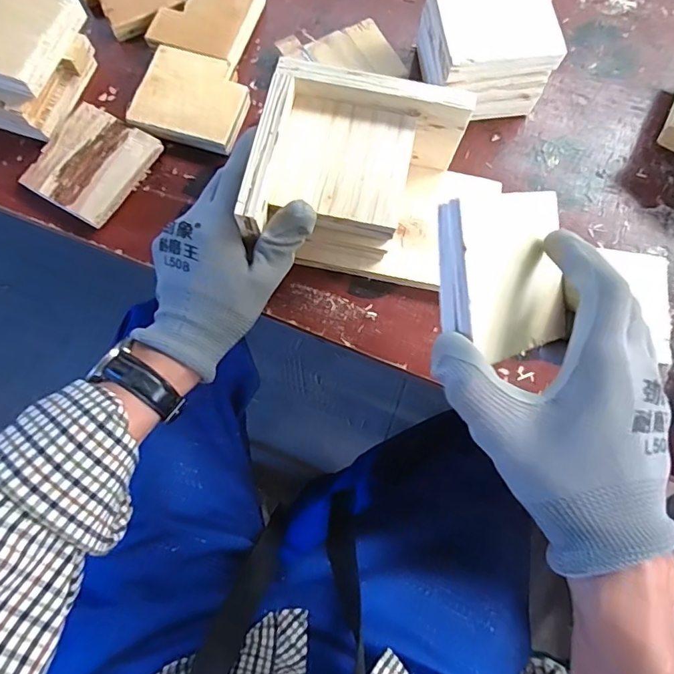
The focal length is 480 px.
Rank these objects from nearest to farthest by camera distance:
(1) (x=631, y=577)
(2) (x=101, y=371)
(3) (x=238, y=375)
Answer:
(1) (x=631, y=577), (2) (x=101, y=371), (3) (x=238, y=375)

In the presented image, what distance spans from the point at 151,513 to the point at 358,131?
36.0cm

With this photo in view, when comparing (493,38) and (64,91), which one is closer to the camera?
(493,38)

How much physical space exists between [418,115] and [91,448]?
0.308 metres

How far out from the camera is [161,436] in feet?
1.521

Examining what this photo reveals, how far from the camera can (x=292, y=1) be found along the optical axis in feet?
1.491

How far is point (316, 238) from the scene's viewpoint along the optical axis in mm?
374

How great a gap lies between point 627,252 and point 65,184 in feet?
1.550

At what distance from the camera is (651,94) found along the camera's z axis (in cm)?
43.7

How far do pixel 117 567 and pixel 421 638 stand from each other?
0.267 m

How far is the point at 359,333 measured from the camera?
1.266 feet

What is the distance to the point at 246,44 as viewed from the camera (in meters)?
0.438

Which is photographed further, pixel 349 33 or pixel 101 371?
pixel 349 33

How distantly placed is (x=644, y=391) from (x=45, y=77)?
473 mm

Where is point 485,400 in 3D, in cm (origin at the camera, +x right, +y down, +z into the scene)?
(7.2, 3.0, 23.6)

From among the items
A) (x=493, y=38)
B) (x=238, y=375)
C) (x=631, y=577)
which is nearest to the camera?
(x=631, y=577)

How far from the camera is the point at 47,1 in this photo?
368 mm

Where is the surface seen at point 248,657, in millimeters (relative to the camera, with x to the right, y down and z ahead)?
(-68, 246, 389)

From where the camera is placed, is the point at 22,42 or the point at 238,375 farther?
the point at 238,375

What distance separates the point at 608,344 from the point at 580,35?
37.7cm

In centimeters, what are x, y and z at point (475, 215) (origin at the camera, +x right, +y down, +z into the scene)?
(8.2, -7.3, 28.2)

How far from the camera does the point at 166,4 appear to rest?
426mm

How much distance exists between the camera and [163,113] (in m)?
0.401
